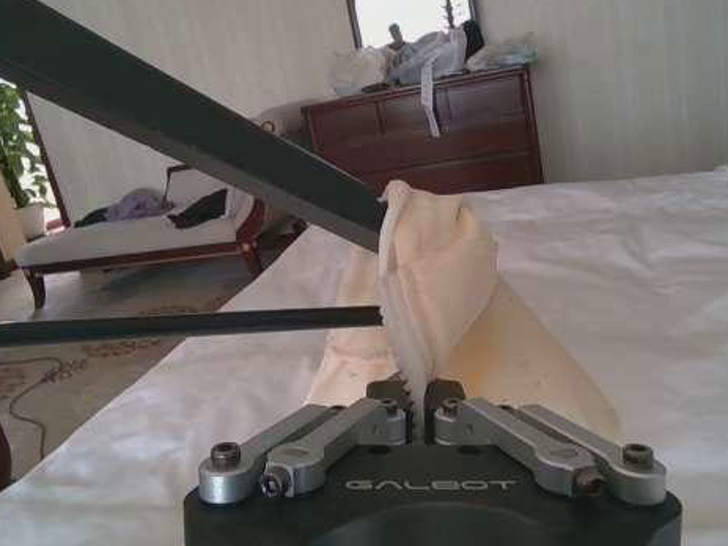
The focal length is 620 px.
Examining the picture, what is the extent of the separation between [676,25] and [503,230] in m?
2.437

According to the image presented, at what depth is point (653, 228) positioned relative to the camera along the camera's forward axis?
114.6 centimetres

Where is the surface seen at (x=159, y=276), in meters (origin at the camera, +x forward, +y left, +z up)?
(3.965, 1.301, -0.017)

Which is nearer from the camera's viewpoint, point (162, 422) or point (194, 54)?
point (162, 422)

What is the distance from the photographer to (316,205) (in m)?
0.257

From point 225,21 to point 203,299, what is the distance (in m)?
1.684

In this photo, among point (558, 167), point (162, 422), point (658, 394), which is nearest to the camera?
point (658, 394)

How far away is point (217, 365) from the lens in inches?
35.61

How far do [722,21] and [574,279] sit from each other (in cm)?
277.1

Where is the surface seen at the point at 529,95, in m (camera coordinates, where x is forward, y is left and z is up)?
(2.884, -0.789, 0.849)

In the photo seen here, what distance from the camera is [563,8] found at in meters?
3.138

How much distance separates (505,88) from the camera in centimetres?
290.6

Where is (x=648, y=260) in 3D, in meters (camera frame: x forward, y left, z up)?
(0.995, -0.467, 0.021)

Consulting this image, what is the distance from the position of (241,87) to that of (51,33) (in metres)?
3.796

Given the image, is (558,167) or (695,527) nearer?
(695,527)

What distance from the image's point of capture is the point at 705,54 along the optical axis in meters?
3.033

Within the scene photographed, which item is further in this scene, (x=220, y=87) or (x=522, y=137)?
(x=220, y=87)

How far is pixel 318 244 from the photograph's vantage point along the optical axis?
4.760 feet

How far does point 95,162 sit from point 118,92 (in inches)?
175.90

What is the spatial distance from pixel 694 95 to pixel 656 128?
0.240 meters

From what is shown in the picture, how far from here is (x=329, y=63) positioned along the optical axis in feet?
10.727

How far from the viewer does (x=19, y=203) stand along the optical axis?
5575 millimetres

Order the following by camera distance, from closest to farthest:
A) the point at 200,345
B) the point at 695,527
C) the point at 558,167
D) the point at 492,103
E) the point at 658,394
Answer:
the point at 695,527, the point at 658,394, the point at 200,345, the point at 492,103, the point at 558,167
